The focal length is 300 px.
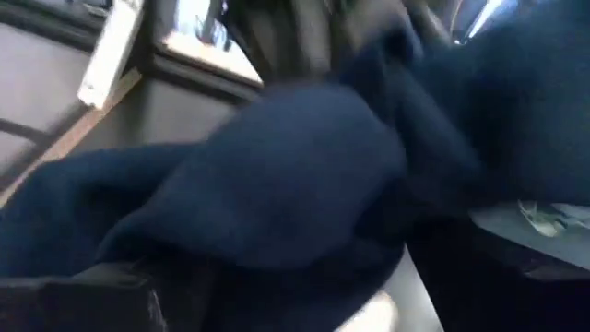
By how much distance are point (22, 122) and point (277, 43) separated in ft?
0.990

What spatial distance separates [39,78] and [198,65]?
0.200 m

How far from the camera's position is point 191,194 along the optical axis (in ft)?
0.226

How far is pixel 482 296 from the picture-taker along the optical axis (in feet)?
0.230

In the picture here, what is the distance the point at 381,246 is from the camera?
0.299 ft

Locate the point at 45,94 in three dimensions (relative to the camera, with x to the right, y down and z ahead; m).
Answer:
(-0.276, -0.081, 0.330)

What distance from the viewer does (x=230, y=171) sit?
0.226 ft

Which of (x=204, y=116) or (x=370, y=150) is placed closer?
(x=370, y=150)

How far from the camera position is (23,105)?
1.002 ft

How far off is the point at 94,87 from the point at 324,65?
33.4 centimetres

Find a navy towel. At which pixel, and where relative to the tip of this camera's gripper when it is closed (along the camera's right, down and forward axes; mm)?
[277, 184], offset (-15, -14, -40)

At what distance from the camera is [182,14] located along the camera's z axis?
17.26 inches

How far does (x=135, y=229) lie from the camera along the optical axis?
0.070 m

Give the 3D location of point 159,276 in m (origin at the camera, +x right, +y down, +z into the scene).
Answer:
(-0.027, 0.022, 0.060)

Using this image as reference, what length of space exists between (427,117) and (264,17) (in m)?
0.090

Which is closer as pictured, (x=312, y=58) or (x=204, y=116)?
(x=312, y=58)

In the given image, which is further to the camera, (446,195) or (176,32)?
(176,32)

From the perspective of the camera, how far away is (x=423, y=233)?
0.302 feet
